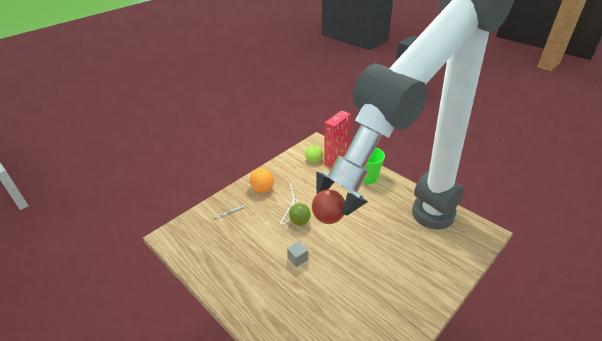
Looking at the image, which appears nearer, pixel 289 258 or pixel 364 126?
pixel 364 126

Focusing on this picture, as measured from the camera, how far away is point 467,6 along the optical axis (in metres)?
0.73

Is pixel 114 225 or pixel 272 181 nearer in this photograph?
pixel 272 181

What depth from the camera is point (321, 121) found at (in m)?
2.80

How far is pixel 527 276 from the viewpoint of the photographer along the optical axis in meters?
1.76

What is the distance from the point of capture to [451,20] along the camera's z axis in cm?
73.3

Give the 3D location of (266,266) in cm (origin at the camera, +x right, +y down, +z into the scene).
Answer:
(-9.4, 26.0, 107.5)

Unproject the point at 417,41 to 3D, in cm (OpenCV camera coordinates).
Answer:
(22.0, -24.3, 74.3)

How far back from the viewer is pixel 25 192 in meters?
2.29

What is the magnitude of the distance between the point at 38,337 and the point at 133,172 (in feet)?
3.45

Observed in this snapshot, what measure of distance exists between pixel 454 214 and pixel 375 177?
274 millimetres

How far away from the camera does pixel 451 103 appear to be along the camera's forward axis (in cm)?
90.3

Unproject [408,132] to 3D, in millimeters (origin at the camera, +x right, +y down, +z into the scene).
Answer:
(728, -257, 2668)

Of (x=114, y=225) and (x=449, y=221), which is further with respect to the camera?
(x=114, y=225)

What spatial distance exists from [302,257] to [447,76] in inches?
22.80

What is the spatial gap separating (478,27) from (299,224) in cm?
68.7

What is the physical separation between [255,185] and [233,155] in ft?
4.25

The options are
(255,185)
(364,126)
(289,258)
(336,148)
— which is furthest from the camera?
(336,148)

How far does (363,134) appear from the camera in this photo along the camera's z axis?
29.39 inches

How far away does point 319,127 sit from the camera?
2741 millimetres

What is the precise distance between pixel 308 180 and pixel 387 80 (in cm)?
67.5

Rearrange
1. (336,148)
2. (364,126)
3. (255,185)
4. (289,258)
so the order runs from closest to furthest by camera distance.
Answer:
(364,126), (289,258), (255,185), (336,148)

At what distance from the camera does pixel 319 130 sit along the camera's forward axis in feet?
8.90
